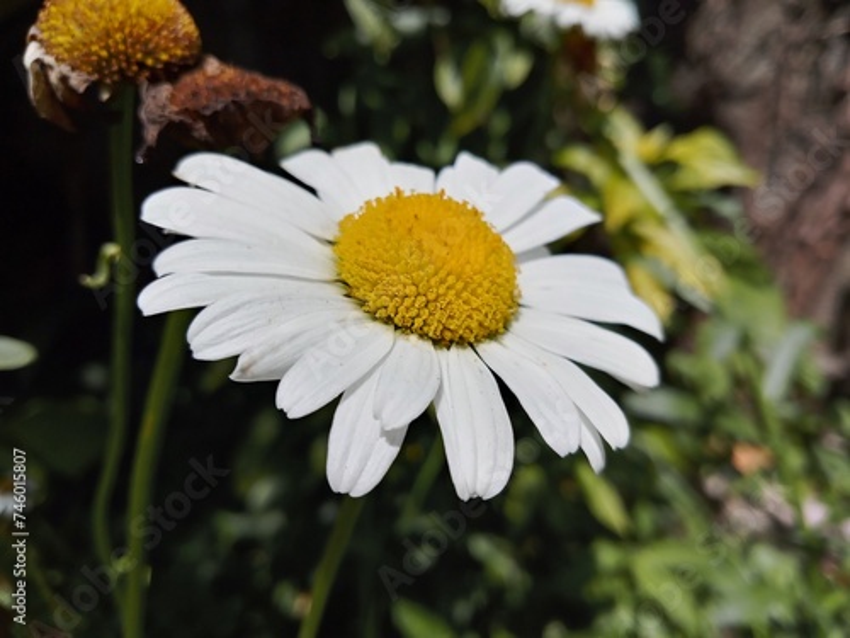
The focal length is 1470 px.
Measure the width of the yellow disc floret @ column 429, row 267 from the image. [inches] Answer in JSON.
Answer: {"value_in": 1.0}
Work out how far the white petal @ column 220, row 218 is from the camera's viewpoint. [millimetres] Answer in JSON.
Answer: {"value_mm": 186}
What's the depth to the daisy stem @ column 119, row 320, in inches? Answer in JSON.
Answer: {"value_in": 7.9}
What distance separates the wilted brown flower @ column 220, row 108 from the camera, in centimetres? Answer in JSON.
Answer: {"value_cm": 18.9}
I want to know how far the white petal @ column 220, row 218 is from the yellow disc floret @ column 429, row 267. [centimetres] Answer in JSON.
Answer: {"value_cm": 2.7}
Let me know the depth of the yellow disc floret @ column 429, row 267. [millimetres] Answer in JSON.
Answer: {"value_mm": 186}
